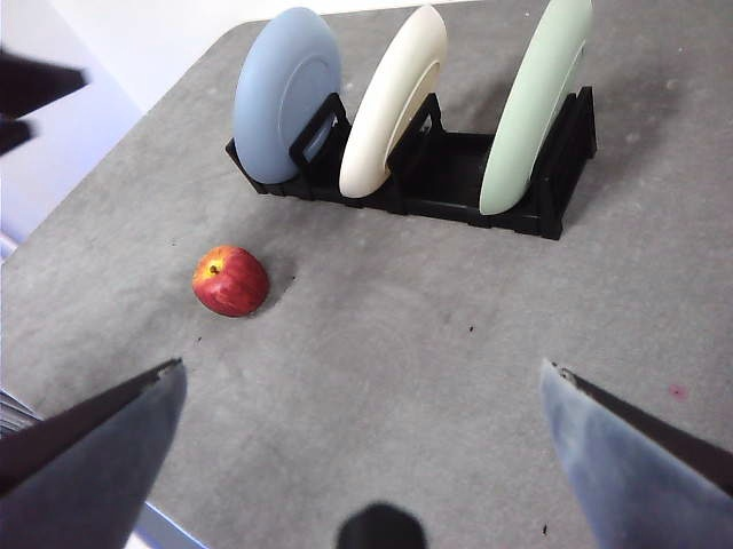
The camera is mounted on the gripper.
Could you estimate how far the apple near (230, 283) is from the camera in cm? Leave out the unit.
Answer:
51.4
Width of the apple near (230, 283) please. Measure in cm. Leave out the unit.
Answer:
7.7
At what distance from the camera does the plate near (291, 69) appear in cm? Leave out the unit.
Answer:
51.8
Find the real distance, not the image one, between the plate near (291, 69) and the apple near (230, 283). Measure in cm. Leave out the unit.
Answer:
22.3
